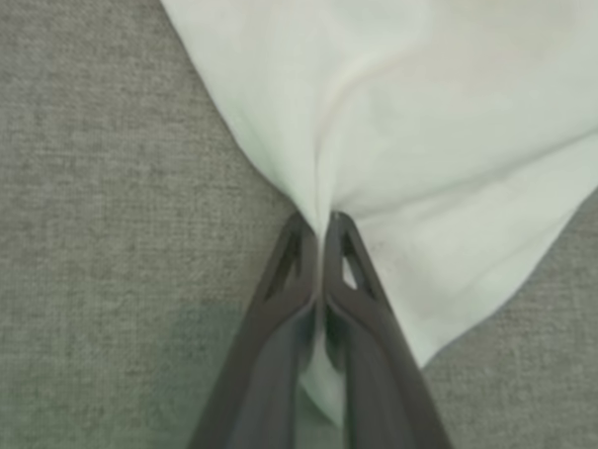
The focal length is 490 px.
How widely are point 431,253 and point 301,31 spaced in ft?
0.18

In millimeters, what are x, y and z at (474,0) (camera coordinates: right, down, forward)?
(40, -51, 106)

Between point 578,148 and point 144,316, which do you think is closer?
point 144,316

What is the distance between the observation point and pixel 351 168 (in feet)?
0.33

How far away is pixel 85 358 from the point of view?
0.290 ft

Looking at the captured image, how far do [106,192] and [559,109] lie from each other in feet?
0.32

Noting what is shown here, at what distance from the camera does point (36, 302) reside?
0.289 ft

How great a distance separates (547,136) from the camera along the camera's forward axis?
0.10 metres

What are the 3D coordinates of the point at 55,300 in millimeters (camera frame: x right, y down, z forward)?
(-44, 14, 89)

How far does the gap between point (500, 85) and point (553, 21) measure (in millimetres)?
19

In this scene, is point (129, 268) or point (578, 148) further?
point (578, 148)

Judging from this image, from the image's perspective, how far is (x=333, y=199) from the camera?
0.10m

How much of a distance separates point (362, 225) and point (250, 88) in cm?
3.7

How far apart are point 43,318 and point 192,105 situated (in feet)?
0.16

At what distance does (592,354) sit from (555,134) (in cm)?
5.0

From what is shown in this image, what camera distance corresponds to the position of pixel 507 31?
10.5 centimetres

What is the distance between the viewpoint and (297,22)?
100 mm

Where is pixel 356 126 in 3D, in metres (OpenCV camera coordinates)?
(0.012, -0.021, 0.101)

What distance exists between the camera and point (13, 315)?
0.286 feet

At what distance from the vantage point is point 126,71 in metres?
0.10
